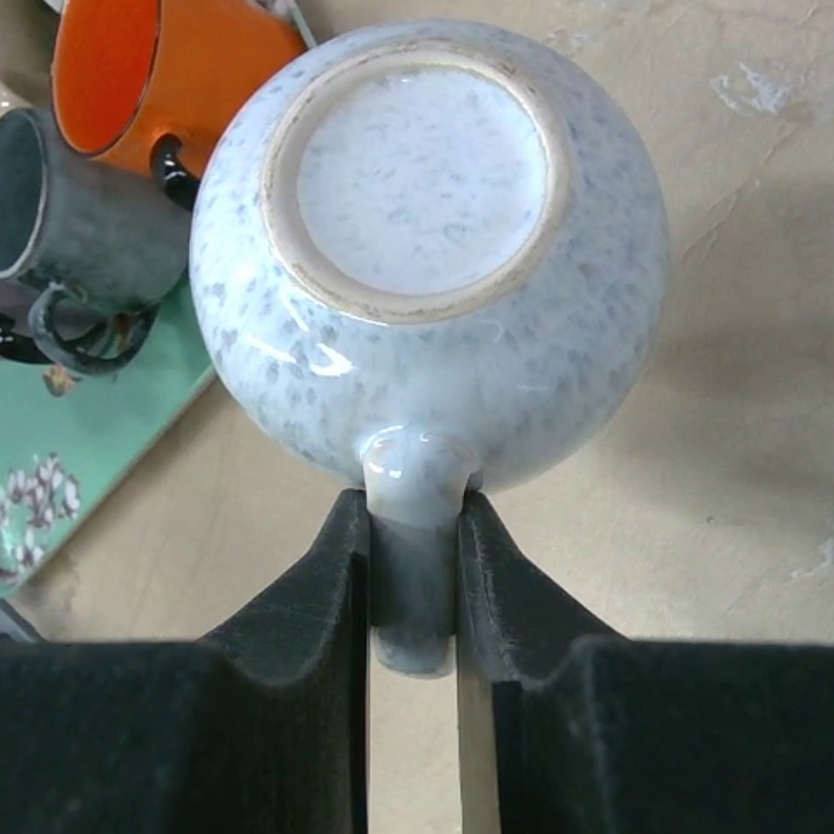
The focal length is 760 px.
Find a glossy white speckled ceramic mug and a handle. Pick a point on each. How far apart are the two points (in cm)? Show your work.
Glossy white speckled ceramic mug: at (430, 225), depth ≈ 12.0 cm
Handle: at (419, 464), depth ≈ 12.0 cm
Offset in the image plane ≈ 3.8 cm
Depth offset = 12.0 - 12.0 = 0.0 cm
Total distance = sqrt(offset in the image plane^2 + depth offset^2) = sqrt(3.8^2 + 0.0^2) = 3.8 cm
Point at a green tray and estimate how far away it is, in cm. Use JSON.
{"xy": [56, 430], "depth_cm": 50.6}
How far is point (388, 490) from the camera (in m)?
0.122
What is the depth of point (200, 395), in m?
0.406
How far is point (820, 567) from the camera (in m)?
0.213
